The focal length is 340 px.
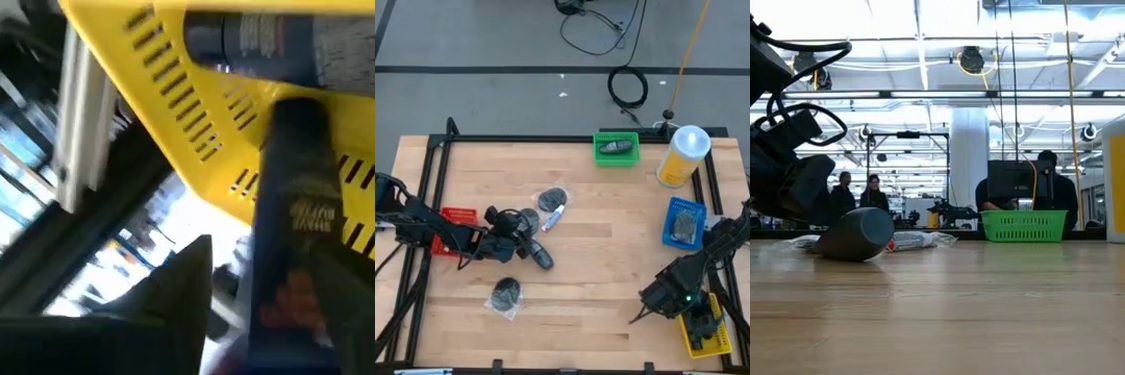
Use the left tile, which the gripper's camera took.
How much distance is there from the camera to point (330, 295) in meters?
0.085

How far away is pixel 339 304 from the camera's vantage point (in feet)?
0.263

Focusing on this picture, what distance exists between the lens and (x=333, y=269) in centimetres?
8.4

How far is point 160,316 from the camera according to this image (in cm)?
5.9

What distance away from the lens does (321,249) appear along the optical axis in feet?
0.301

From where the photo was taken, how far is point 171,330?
0.195 feet

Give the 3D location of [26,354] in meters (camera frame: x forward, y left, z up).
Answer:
(0.039, 0.017, -0.018)

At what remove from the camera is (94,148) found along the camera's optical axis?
186 mm

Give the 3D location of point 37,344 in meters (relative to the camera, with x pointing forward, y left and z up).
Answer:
(0.038, 0.016, -0.017)

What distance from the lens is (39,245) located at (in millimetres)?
192

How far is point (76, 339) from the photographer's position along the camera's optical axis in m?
0.037

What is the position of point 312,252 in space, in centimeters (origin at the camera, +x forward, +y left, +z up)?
(9.9, -3.8, -2.0)
